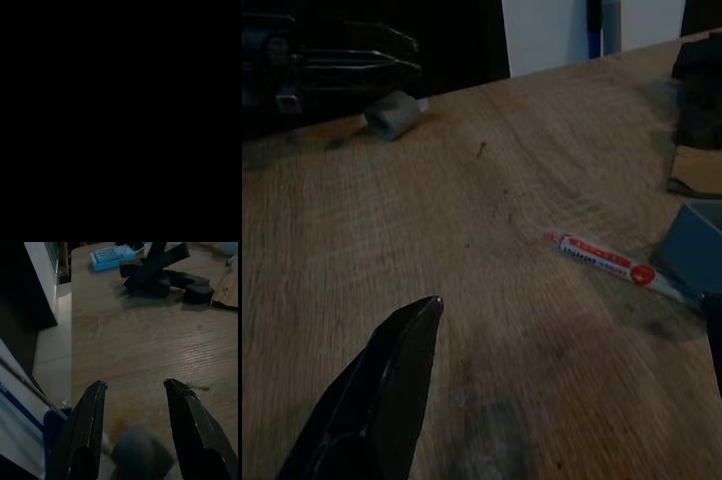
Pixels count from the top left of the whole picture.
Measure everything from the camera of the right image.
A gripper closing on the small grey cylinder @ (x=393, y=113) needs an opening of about 3.9 cm.
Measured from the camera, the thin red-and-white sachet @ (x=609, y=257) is 21.2 cm away.
